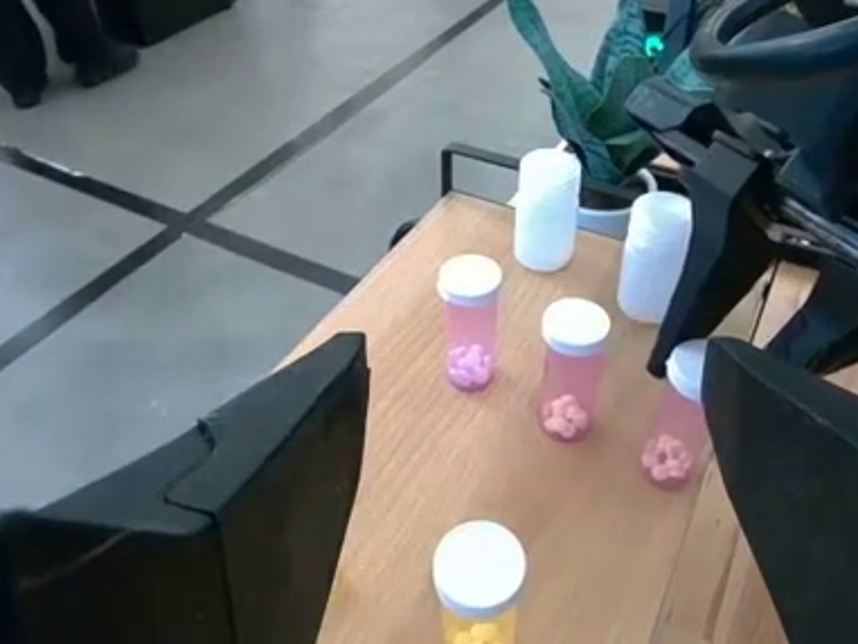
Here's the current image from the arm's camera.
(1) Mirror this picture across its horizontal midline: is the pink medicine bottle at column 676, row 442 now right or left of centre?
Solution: Right
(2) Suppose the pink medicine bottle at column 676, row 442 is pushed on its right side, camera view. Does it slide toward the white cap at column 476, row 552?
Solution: Yes
